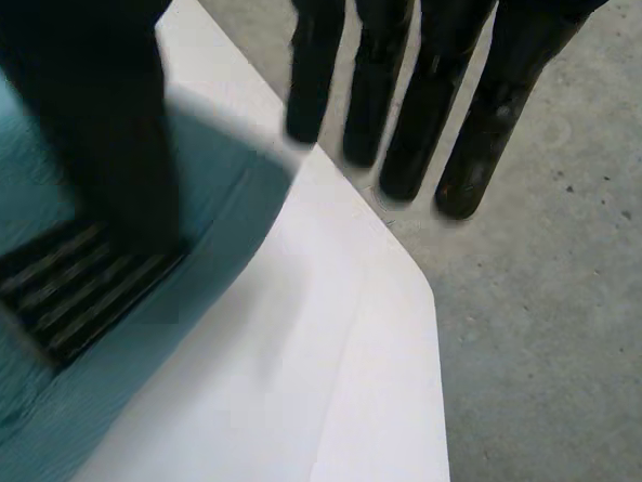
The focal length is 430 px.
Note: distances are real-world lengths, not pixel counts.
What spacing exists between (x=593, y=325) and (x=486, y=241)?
18.8 centimetres

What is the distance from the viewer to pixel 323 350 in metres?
0.266

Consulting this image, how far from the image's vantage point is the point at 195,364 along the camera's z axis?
0.595ft

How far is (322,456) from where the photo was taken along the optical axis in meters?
0.211

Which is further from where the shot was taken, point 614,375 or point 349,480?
point 614,375

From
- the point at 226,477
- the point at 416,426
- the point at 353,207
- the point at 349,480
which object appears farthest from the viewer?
the point at 353,207

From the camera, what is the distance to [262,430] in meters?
0.190

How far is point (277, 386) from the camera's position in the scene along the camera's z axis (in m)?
0.214

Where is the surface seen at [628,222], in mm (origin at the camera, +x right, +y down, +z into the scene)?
(377, -23, 525)

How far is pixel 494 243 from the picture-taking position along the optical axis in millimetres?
569

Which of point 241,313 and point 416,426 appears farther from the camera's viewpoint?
point 416,426

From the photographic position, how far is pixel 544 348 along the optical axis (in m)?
0.609

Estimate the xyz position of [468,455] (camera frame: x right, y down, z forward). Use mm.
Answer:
(242, 352, 706)

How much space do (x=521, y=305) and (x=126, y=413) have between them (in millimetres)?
564

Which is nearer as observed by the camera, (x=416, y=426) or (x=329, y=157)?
(x=416, y=426)

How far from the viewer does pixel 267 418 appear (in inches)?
7.71

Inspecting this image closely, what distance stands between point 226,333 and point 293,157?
1.013 feet

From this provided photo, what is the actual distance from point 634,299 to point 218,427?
1.938ft

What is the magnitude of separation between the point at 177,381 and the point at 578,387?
640 mm

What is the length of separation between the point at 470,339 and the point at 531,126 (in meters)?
0.307

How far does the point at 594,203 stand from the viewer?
0.525m

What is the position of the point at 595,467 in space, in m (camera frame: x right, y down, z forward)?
(0.421, 0.347, 0.662)

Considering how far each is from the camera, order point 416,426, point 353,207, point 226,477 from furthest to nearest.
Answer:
point 353,207 > point 416,426 > point 226,477
